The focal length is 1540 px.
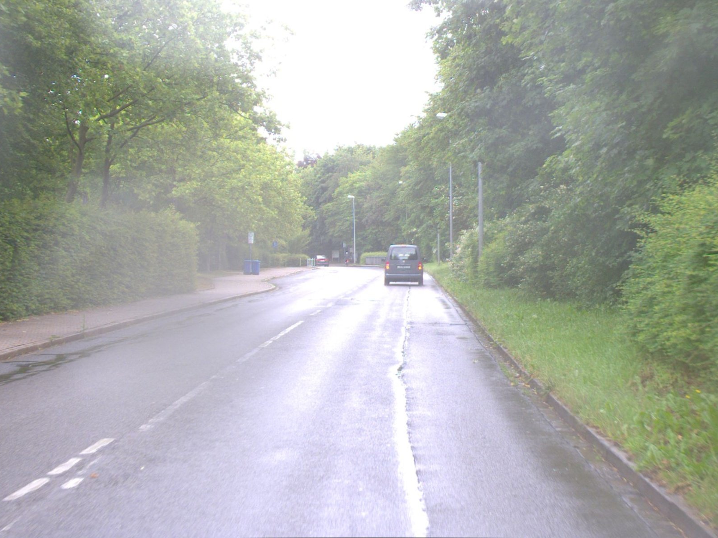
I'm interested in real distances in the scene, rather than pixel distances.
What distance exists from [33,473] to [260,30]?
32.1m

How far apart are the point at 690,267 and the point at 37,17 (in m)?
13.7

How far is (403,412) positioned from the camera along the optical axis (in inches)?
557

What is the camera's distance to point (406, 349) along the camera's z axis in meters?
22.4

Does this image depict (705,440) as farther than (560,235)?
No

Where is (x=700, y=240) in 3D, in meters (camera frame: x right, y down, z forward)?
(2.86, -0.24, 12.87)

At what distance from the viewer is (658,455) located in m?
10.1

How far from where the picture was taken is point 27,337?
25.2 m

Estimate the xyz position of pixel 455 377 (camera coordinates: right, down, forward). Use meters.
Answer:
(1.12, 1.25, 17.87)

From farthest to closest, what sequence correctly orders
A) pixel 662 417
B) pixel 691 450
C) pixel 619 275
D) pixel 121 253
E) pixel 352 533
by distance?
pixel 121 253 > pixel 619 275 > pixel 662 417 > pixel 691 450 > pixel 352 533

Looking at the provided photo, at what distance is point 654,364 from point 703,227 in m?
1.70

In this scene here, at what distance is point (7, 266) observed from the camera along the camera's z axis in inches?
1147

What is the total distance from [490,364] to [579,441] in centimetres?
766

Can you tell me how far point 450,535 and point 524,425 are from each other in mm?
5062

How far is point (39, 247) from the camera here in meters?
31.3

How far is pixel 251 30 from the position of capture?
41.5m

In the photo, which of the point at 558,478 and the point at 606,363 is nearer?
the point at 558,478

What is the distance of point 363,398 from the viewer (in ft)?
49.6

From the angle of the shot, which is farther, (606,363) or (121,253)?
(121,253)

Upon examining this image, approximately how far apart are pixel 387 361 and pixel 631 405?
8300mm

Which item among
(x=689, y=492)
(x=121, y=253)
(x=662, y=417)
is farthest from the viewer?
(x=121, y=253)

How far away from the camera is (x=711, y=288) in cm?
1251

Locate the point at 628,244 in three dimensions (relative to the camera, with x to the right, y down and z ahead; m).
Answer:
(4.39, -0.40, 25.07)
